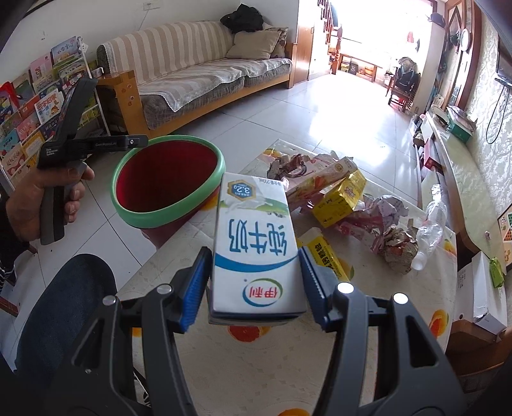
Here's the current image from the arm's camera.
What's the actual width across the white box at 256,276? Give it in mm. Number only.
48
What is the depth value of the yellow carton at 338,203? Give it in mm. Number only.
243
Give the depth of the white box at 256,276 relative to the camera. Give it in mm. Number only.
96
